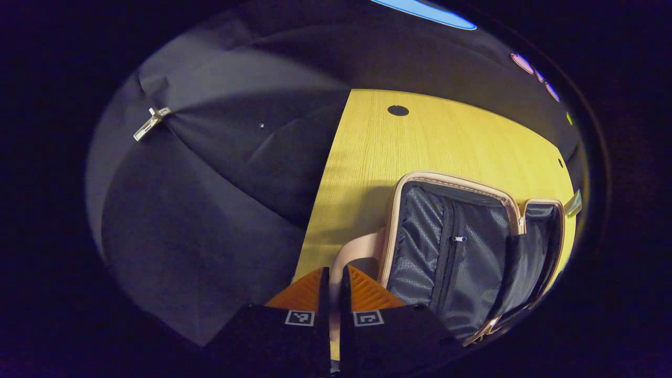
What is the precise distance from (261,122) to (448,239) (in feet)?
1.483

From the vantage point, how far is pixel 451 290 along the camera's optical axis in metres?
0.143

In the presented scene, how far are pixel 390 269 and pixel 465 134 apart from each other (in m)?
0.370

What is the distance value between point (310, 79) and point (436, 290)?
541 millimetres

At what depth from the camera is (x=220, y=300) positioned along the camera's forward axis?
27.4 centimetres

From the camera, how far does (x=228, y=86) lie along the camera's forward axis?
0.233 m

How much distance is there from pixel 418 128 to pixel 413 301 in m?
0.353

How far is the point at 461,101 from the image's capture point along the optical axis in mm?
324

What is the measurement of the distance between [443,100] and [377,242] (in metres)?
0.482

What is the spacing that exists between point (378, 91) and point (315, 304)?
52.1cm

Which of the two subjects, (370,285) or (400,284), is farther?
(400,284)

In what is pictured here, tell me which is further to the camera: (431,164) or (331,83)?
(331,83)

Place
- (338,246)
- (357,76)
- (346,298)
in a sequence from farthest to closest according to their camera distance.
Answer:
(357,76) → (338,246) → (346,298)

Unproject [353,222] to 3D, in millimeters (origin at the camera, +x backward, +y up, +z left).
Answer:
(-243, -52, -26)

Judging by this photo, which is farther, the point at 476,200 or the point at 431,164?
the point at 431,164

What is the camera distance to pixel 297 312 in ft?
0.220

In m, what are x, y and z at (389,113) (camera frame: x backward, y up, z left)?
(-0.340, 0.210, -0.127)

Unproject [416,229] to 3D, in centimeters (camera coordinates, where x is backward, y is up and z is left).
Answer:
(-17.3, -4.9, -9.2)

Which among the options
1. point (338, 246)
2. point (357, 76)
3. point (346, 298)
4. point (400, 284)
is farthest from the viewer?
point (357, 76)

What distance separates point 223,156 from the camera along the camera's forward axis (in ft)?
0.996

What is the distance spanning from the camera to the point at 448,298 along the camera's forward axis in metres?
0.138

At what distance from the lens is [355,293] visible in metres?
0.097

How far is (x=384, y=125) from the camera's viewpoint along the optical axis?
1.065ft
